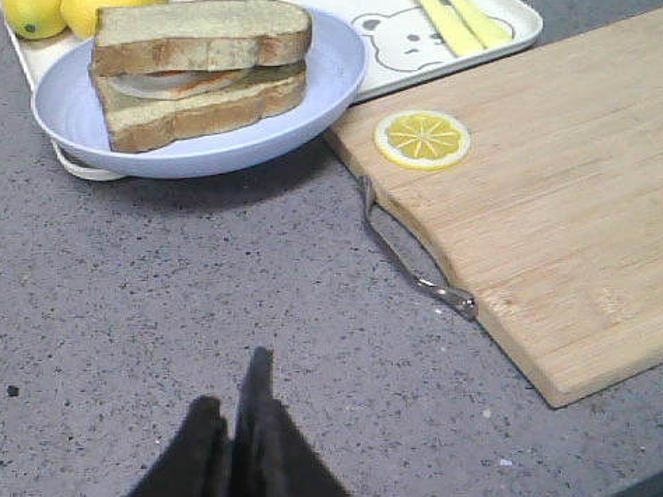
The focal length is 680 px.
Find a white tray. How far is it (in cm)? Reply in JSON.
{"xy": [397, 28], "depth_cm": 55.6}
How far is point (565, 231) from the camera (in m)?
0.377
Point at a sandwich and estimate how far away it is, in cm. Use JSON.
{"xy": [192, 69], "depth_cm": 42.2}
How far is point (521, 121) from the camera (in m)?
0.444
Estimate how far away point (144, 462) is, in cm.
32.1
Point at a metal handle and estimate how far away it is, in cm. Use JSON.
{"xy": [444, 293], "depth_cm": 36.6}
